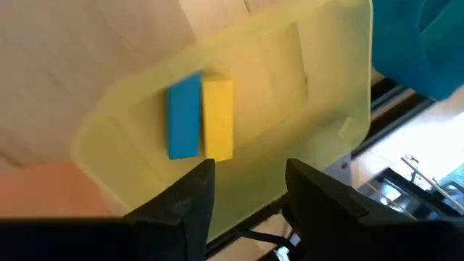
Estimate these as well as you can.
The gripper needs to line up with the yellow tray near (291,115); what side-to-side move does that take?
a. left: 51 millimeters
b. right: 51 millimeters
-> b
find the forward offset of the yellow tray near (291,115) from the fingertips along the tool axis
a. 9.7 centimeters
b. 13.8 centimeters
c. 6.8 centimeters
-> b
